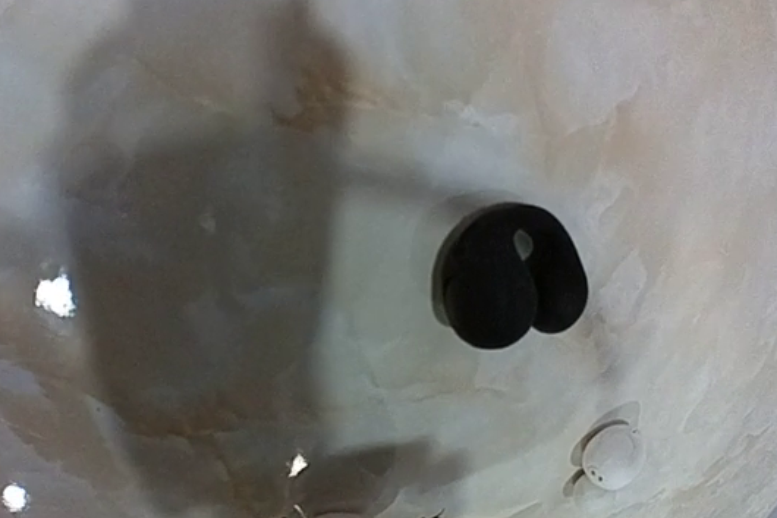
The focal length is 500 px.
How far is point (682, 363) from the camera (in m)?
0.115
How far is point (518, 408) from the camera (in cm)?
10.1
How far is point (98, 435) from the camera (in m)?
0.077
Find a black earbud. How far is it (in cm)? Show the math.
Pixel: (512, 275)
Edge pixels: (492, 206), (526, 332)
Size in pixels = sqrt((526 - 492)^2 + (332 - 206)^2) = 131 px
True size ≈ 2.0 cm
Depth = focal length * true size / size in pixels = 500 * 2.0 / 131 = 7.6 cm
